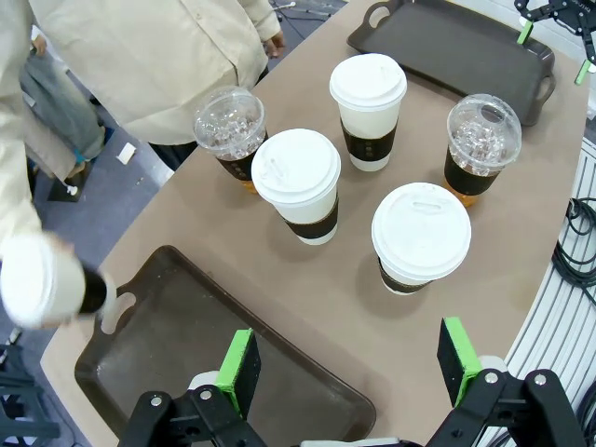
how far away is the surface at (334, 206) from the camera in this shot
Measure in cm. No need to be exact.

Approx. 40 cm.

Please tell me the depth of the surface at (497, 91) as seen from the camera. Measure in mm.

Approx. 506 mm.

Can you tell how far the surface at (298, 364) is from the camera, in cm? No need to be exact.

Approx. 41 cm.

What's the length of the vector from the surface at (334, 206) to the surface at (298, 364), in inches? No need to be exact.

Approx. 8 in.

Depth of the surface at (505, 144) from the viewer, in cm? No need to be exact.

Approx. 30 cm.

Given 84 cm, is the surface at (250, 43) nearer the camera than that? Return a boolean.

True

